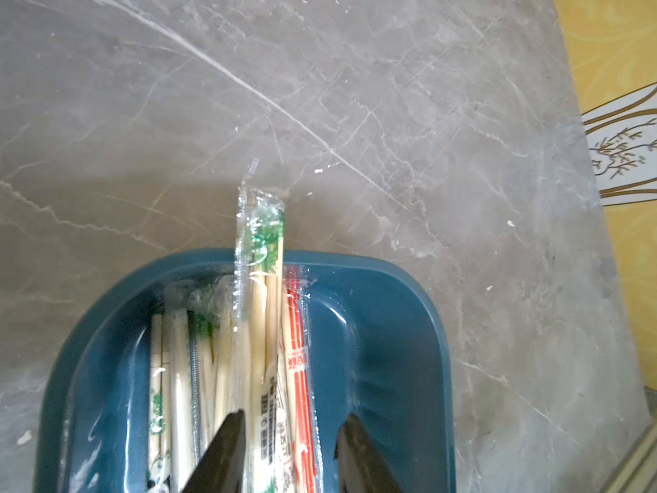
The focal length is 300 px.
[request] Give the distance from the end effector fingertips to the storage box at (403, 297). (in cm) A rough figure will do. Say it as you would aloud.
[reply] Eight centimetres
